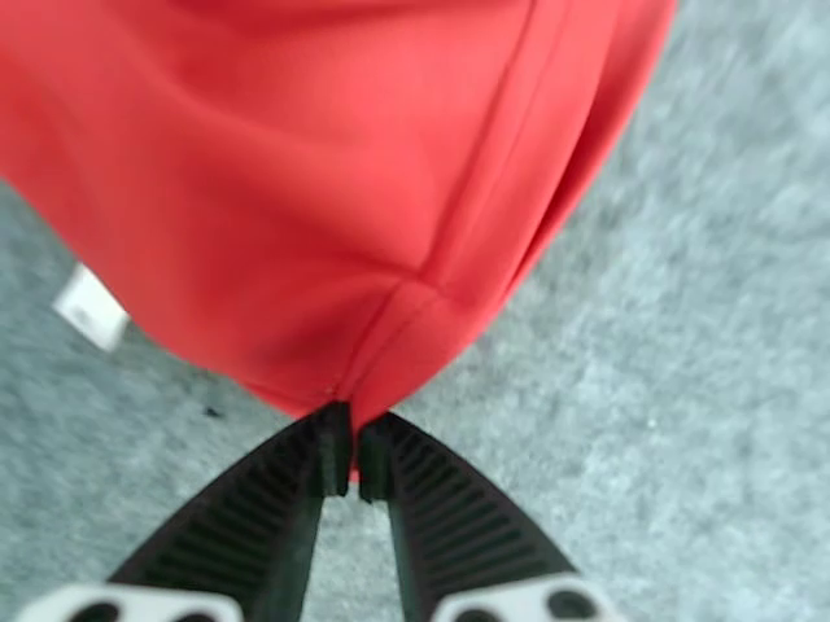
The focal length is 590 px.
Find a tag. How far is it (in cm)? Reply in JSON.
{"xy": [88, 309], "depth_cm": 13.4}
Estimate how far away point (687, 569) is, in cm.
13.6
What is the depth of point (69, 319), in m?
0.134
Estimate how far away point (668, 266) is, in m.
0.128
